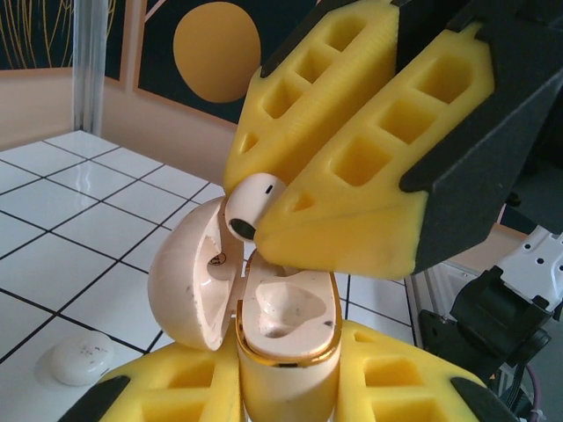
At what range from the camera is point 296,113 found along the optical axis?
8.7 cm

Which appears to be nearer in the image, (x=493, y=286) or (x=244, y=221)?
(x=244, y=221)

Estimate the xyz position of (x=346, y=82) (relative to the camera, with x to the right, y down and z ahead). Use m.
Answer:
(0.017, -0.033, 0.087)

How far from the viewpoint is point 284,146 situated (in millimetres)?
88

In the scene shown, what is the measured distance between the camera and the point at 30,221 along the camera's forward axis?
0.445 meters

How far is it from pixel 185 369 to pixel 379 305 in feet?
1.624

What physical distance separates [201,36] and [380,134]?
0.681 meters

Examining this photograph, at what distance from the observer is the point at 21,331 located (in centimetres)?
32.1

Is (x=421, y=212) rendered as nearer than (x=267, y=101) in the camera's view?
Yes

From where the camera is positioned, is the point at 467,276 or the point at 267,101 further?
the point at 467,276

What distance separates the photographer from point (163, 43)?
67.3cm

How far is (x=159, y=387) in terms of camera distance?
62mm

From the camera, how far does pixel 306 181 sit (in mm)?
78

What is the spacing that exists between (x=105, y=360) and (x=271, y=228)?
29.9 cm

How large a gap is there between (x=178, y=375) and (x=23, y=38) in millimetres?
724

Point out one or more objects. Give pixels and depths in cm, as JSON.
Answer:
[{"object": "charging case", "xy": [286, 338], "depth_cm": 6.7}, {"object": "white tiled floor", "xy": [53, 264], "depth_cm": 39.8}]

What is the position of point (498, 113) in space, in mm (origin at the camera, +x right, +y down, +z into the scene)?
(39, -18, 62)

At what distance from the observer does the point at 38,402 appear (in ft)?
0.904
